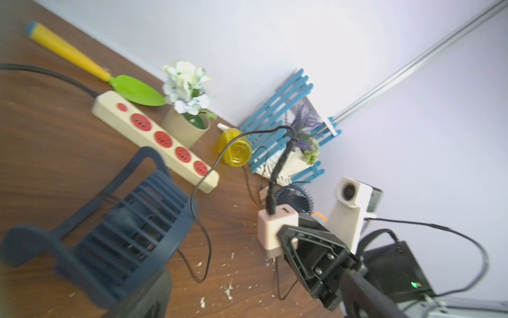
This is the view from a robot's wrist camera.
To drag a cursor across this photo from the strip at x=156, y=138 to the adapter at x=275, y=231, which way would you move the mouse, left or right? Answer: Right.
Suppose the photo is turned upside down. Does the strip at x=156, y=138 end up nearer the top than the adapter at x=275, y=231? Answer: No.
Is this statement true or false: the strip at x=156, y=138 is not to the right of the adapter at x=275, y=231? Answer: True.
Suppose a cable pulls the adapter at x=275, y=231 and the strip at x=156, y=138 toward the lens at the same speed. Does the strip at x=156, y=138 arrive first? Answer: No.
